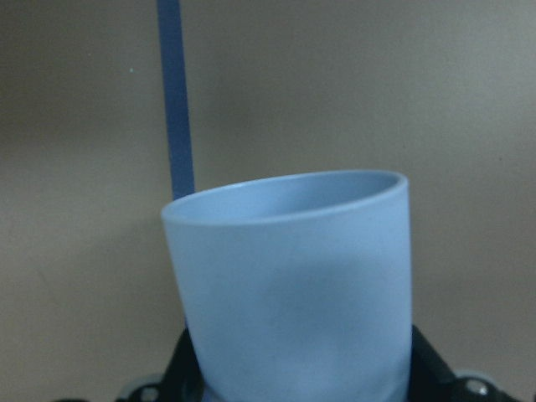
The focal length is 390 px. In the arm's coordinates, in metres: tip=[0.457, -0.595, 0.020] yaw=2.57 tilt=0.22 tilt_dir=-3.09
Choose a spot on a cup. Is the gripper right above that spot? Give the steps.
Cup: at (294, 285)
Spot straight below the gripper: (298, 342)
Offset right in the image ≈ -0.013 m
Offset up in the image ≈ 0.032 m
Image right, in the arm's axes = (cos(yaw), sin(yaw)) = (cos(2.57), sin(2.57)) = (-0.841, 0.541)
Image up, in the arm's axes = (-sin(yaw), cos(yaw)) = (-0.541, -0.841)
Move = offset right · image right + offset up · image up = -0.013 · (-0.841, 0.541) + 0.032 · (-0.541, -0.841) = (-0.006, -0.034) m
New position = tip + move = (0.457, -0.595) + (-0.006, -0.034) = (0.451, -0.629) m
Distance to move = √((-0.006)² + (-0.034)²) = 0.035 m
Lined up (within 0.02 m)? 0.035 ≥ 0.02, so no
